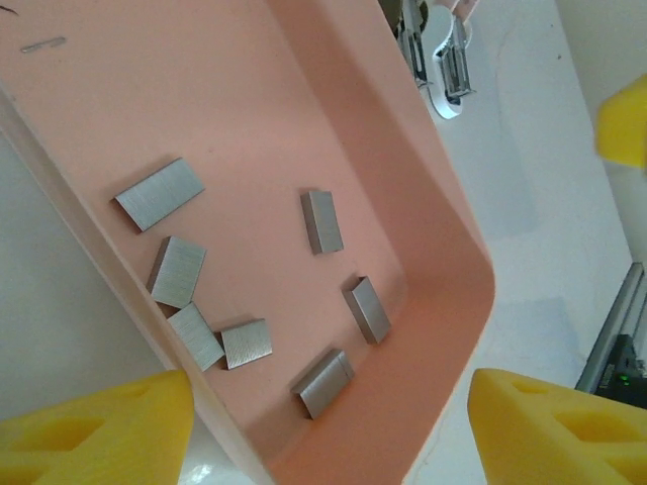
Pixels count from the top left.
**Under 40 centimetres from the camera, the stapler seen at (445,63)? Write 1 for yes and 0 for no.**
1

**What is the depth value of the salmon-pink tray seen at (430,202) (centimeters)? Say it as you would aloud.**
Seventeen centimetres

**distance from camera to the white table seen at (526,192) (centimeters)? Say it as you would aloud.**
Thirty-four centimetres

**Checking: how far is point (624,148) from my camera right now (centimeters)? Say it as you would aloud.**
Eleven centimetres

**Based on this photo, what's the distance between point (587,137) and the stapler seen at (445,63) (centimeters)? Say it as you would aloud.**
Thirty-eight centimetres

**How far is point (181,449) from where the picture was taken (centimeters)? Say it as you would aloud.**
Nine centimetres

**I'd like to know which is nearer the camera: point (329,383) or point (156,162).**
Point (156,162)

**camera distance: point (466,78) less than point (607,430)? Write 1 for yes and 0 for no.**
0

